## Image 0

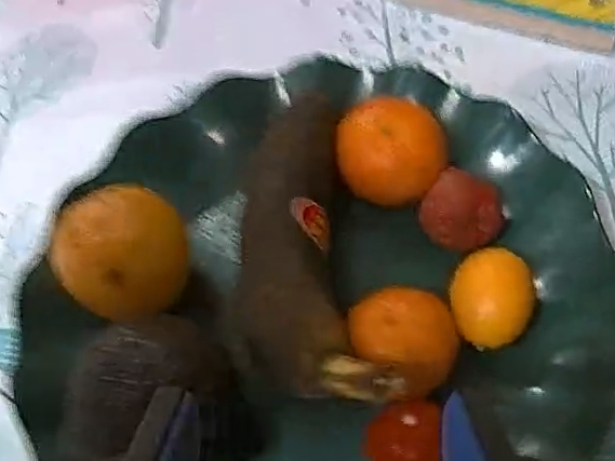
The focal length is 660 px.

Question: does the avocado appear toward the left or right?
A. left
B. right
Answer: A

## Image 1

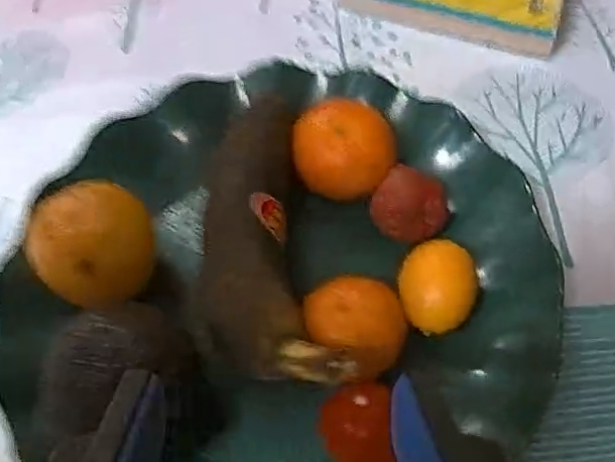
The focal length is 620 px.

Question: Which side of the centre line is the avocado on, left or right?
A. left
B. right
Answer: A

